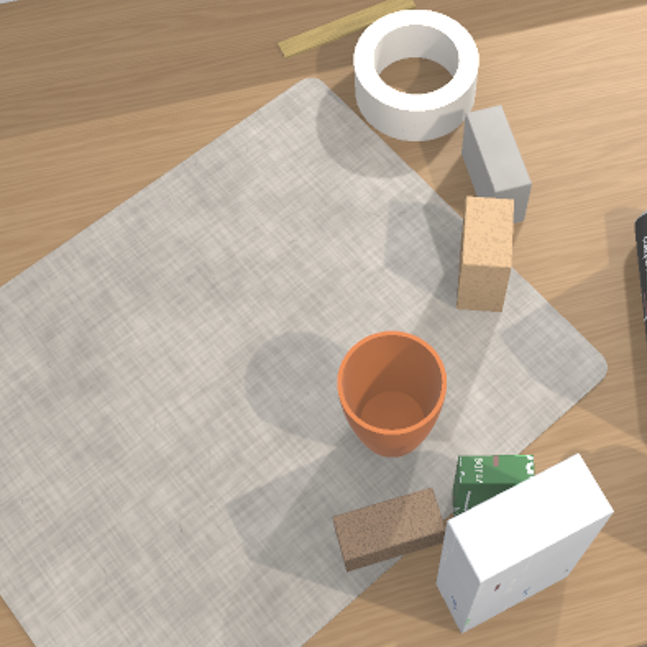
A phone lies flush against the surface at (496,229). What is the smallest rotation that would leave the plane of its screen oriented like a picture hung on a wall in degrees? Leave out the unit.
90

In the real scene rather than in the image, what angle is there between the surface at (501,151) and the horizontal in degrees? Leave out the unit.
0

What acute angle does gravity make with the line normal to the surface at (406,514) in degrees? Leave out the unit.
0

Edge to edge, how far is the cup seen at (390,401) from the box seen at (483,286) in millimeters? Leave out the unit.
74

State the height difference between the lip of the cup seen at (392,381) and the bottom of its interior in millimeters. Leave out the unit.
89

